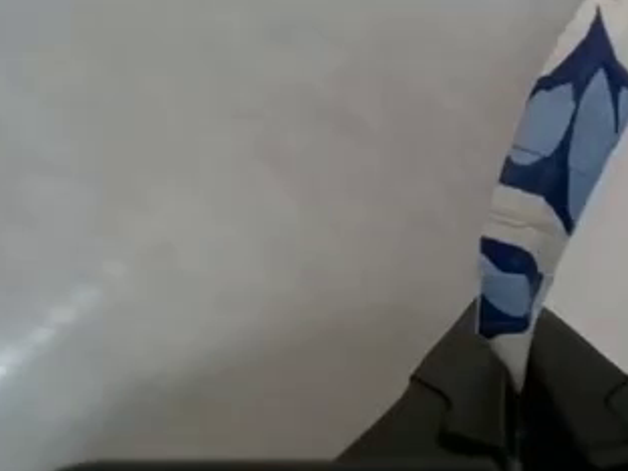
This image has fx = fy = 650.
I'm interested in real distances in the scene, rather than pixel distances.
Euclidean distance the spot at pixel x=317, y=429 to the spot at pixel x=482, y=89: 125 millimetres
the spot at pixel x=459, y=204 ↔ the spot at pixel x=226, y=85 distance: 76 millimetres
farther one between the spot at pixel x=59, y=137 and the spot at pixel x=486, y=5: the spot at pixel x=59, y=137
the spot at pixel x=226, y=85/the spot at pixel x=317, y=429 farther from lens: the spot at pixel x=317, y=429
